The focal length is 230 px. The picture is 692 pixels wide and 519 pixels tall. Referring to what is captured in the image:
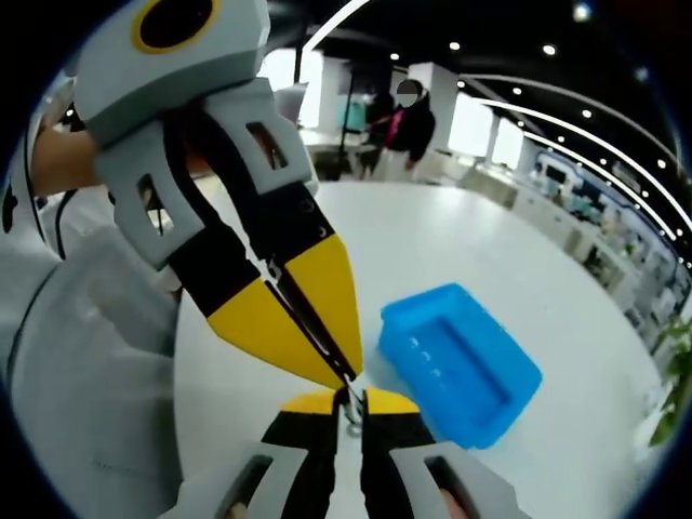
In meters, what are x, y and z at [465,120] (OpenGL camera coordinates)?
(2.311, 3.085, -3.325)

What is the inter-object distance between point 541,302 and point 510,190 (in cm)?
260.9

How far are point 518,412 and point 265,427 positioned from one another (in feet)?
0.758

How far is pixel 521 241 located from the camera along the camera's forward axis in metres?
0.587

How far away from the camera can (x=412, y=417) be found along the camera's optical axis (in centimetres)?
7.2

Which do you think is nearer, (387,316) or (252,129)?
(252,129)

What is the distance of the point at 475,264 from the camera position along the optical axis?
1.388ft

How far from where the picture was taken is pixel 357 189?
27.53 inches

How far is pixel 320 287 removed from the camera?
0.227ft

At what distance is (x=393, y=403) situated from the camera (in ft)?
0.273

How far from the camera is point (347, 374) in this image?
0.079m

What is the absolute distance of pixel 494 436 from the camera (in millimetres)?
123

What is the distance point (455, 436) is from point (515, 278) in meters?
0.392

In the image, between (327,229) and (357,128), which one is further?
(357,128)

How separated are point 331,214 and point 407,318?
341 mm

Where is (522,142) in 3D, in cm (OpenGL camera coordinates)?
(432.4, 333.3, -370.5)

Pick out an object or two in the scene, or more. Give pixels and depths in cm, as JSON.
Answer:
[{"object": "tweezers", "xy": [304, 314], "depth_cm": 7.4}]

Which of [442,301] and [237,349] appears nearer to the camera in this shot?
[237,349]
